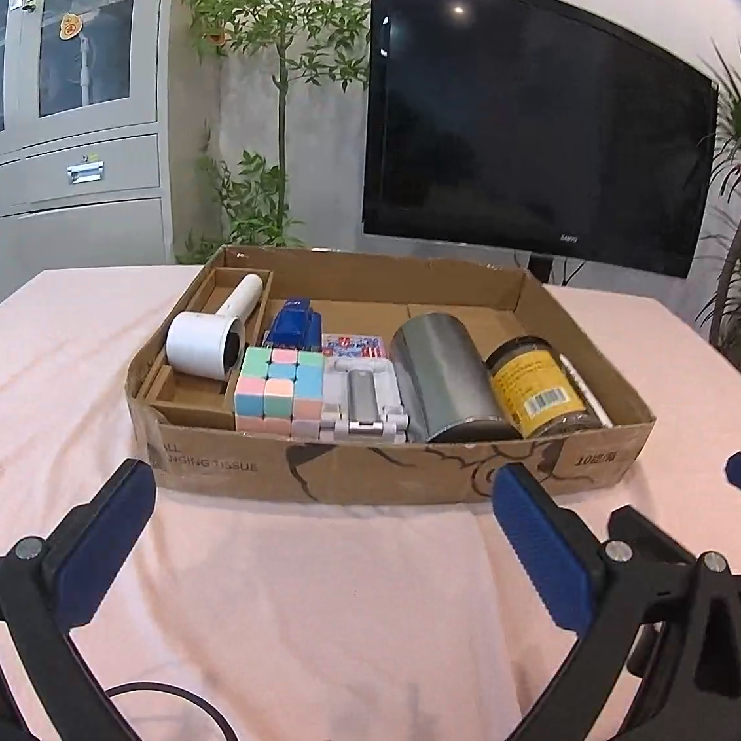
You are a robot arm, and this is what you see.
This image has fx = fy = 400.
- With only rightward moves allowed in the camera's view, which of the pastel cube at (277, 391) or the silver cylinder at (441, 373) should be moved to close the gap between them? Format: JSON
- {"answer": "the pastel cube"}
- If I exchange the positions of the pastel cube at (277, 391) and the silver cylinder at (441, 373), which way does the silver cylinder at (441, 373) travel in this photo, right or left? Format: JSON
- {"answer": "left"}
